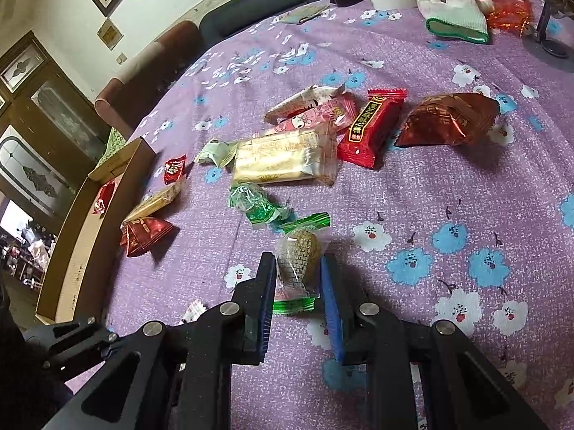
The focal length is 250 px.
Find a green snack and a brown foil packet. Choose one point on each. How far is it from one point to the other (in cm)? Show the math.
Green snack: pixel (249, 198), depth ≈ 17.0 cm
Brown foil packet: pixel (449, 118), depth ≈ 11.3 cm
Difference in the image plane ≈ 12.1 cm
Depth difference = 17.0 - 11.3 = 5.7 cm
Total distance = sqrt(difference in the image plane^2 + depth difference^2) = sqrt(12.1^2 + 5.7^2) = 13.4 cm
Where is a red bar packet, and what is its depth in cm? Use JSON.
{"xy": [364, 140], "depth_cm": 15.5}
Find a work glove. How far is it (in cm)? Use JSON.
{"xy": [456, 18], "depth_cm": 18.5}
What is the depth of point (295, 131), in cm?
17.8
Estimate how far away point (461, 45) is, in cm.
18.8
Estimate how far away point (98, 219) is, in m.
0.32
